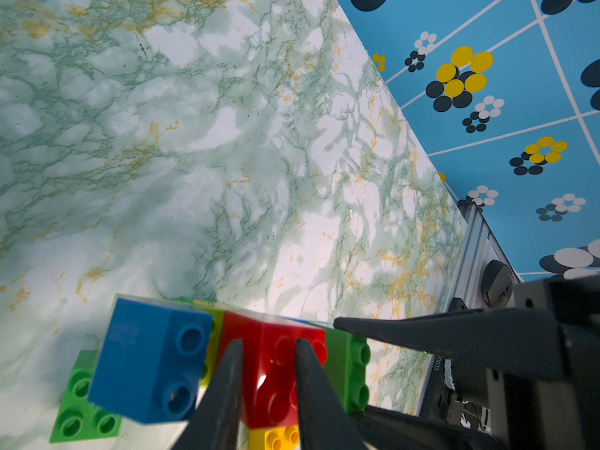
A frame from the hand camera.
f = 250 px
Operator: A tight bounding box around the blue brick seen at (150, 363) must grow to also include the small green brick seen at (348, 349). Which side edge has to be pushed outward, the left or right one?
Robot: right
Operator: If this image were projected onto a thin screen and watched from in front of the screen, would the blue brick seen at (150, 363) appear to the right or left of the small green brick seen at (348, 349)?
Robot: left
